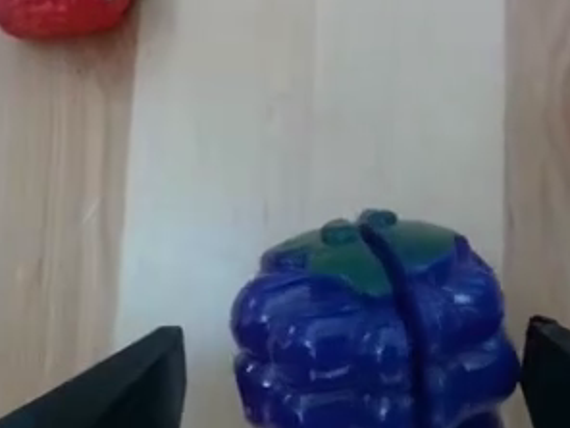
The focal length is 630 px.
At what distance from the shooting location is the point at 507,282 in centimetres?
13.3

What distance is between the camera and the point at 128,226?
14.9 centimetres

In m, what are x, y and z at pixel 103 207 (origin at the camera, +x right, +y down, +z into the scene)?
(-0.044, -0.002, 0.151)

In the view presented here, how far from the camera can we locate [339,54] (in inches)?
5.82

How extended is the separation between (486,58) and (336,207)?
48 millimetres

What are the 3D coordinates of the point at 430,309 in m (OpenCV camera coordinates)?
(0.021, 0.014, 0.090)

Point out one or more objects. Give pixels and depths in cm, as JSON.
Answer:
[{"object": "bumpy purple berry", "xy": [372, 382], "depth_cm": 8.9}]

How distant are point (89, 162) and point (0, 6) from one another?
0.039 m

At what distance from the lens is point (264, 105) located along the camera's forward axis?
14.9 centimetres

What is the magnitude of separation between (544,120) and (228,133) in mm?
71

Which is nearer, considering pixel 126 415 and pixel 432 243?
pixel 126 415

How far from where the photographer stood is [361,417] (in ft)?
0.297

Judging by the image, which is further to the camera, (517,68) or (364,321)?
(517,68)

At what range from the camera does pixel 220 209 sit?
0.480 ft

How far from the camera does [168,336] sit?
100 millimetres

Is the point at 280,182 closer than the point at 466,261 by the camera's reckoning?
No

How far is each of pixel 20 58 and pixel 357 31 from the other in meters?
0.086

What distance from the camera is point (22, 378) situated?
14.8 cm
